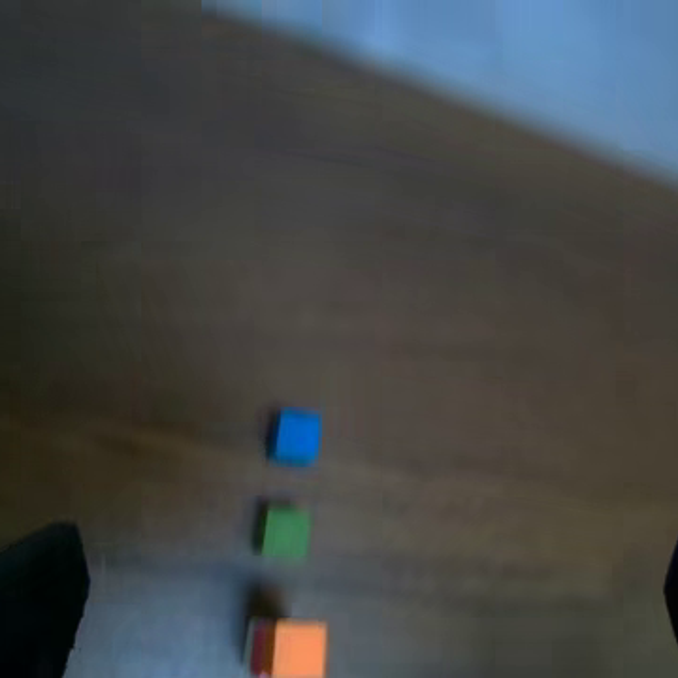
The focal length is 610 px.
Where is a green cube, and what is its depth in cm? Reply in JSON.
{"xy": [281, 532], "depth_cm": 37.4}
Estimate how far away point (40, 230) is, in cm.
40.5
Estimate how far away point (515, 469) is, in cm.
48.8
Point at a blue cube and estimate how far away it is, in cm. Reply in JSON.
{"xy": [296, 437], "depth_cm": 40.0}
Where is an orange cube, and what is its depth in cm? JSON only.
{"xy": [289, 648], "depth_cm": 31.1}
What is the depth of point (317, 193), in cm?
50.6
